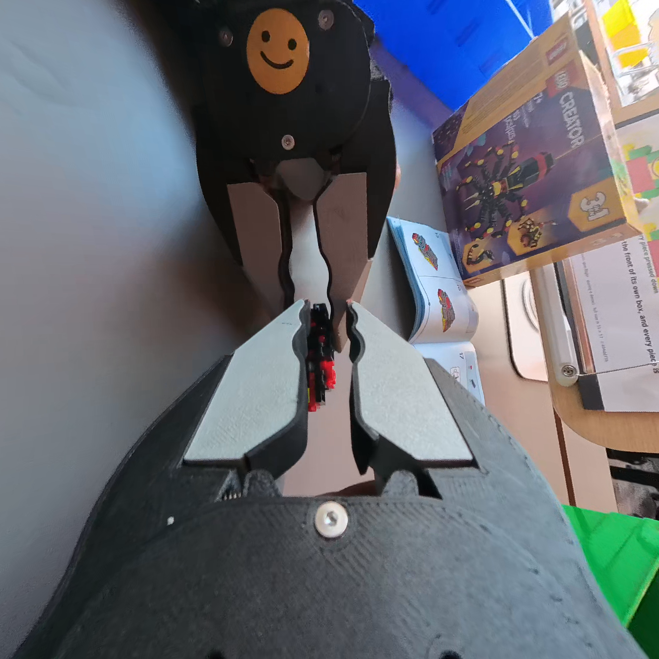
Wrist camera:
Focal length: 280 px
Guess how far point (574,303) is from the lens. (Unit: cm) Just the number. 28.5
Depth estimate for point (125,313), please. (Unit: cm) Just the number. 14.9
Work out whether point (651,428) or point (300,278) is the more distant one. point (651,428)
